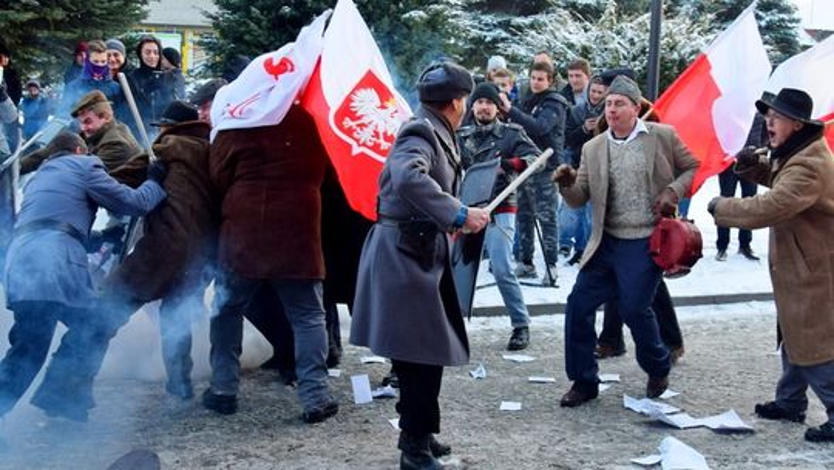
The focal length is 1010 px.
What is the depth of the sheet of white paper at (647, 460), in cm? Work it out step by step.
Edges: (630, 462), (661, 457)
Actual span ~ 15.4 cm
Apparent span = sqrt((661 - 630)**2 + (462 - 457)**2) = 31 px
Depth = focal length * actual span / apparent span = 1010 * 15.4 / 31 = 501.7 cm
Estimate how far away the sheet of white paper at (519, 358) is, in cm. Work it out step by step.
Edges: (503, 358), (535, 358)
Actual span ~ 23.6 cm
Apparent span = 535 - 503 = 32 px
Depth = focal length * actual span / apparent span = 1010 * 23.6 / 32 = 744.9 cm
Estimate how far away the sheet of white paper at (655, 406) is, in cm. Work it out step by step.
Edges: (623, 400), (679, 411)
Actual span ~ 34.2 cm
Apparent span = sqrt((679 - 623)**2 + (411 - 400)**2) = 57 px
Depth = focal length * actual span / apparent span = 1010 * 34.2 / 57 = 606.0 cm
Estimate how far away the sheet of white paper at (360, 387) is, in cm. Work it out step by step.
Edges: (359, 374), (364, 404)
Actual span ~ 18.4 cm
Apparent span = sqrt((364 - 359)**2 + (404 - 374)**2) = 30 px
Depth = focal length * actual span / apparent span = 1010 * 18.4 / 30 = 619.5 cm
